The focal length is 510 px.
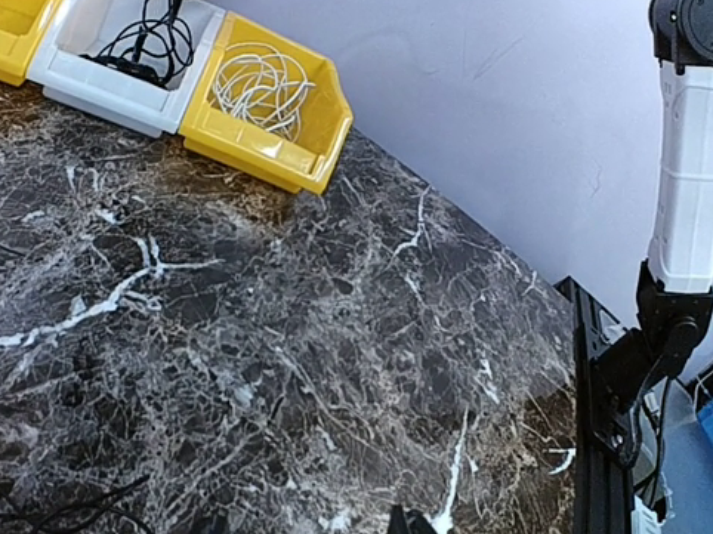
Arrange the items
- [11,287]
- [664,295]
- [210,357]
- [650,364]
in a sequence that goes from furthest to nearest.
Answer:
[650,364] > [664,295] > [210,357] > [11,287]

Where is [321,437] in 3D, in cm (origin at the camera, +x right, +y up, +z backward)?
(-1.7, -9.0, -25.8)

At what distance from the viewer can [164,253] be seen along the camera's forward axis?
28.6cm

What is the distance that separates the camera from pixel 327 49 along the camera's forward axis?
25.21 inches

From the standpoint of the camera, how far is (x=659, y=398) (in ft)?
1.708

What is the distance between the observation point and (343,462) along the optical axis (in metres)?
0.253

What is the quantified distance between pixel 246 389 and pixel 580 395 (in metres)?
0.346

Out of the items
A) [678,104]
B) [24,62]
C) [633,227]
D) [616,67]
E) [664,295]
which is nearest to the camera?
[24,62]

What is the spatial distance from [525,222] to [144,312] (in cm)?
54.7

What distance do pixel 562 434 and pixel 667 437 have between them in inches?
9.20

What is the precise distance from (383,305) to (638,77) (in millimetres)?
455

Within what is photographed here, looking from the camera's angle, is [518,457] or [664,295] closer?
[518,457]

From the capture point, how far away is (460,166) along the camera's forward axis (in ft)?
2.168

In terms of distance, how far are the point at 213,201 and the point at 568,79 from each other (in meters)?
0.468

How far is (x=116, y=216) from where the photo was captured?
0.283 metres

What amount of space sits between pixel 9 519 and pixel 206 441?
0.098m

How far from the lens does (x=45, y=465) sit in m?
0.164

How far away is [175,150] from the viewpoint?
368 mm

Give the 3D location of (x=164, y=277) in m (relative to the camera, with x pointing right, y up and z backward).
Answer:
(-0.108, -0.006, -0.274)

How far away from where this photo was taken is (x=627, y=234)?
24.77 inches

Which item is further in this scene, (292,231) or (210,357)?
(292,231)

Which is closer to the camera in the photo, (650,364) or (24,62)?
(24,62)

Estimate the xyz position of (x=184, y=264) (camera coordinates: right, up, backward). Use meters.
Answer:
(-0.102, 0.002, -0.290)
